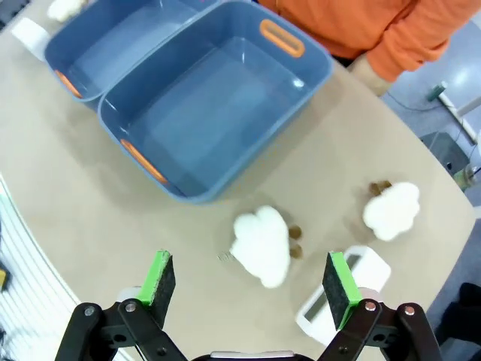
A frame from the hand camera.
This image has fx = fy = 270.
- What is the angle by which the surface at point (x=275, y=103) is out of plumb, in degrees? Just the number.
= 89
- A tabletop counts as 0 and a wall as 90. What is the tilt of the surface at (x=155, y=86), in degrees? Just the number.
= 86
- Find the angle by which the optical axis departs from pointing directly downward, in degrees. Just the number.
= 12
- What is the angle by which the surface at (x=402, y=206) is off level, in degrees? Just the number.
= 7
